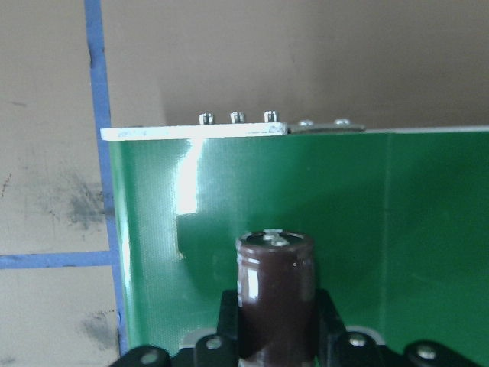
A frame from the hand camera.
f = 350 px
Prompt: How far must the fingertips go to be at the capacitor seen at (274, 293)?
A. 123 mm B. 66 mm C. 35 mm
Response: C

